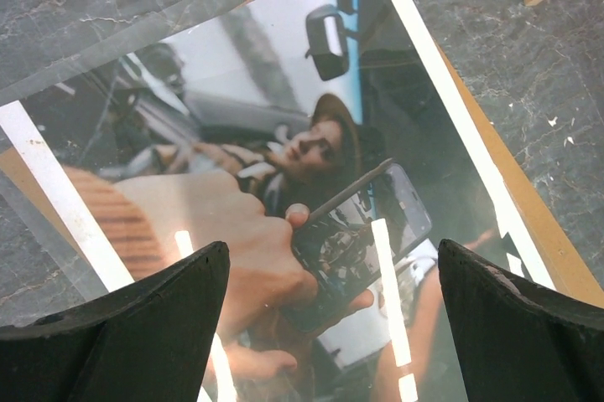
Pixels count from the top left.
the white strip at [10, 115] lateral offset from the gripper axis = left 20.3 cm
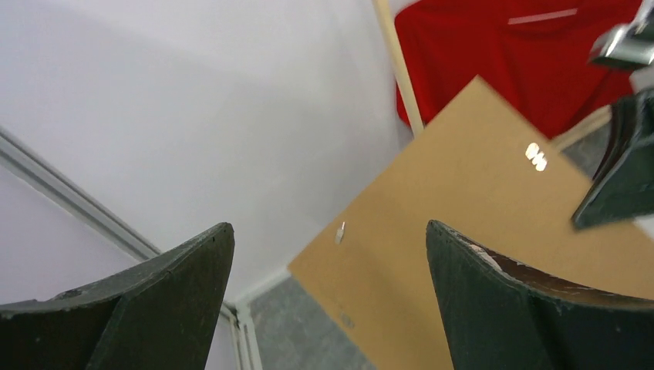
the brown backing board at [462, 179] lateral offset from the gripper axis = right 13.4 cm
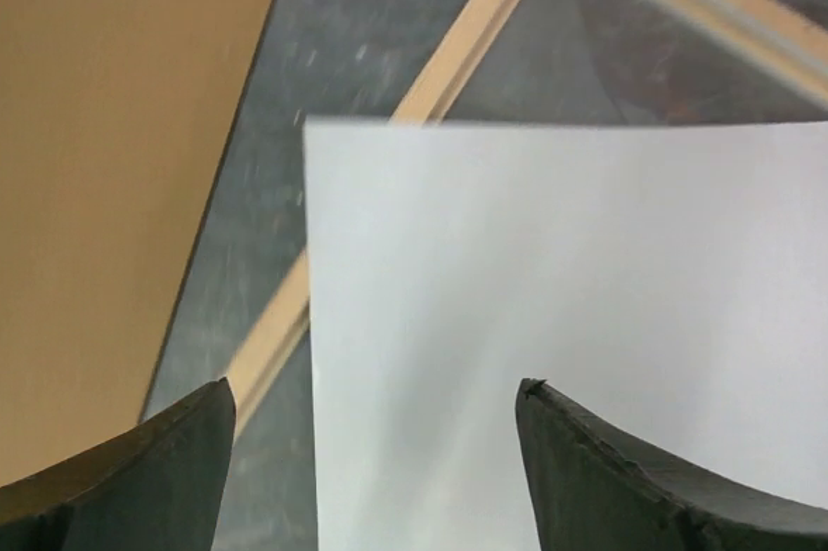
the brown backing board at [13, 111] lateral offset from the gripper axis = left 18.6 cm
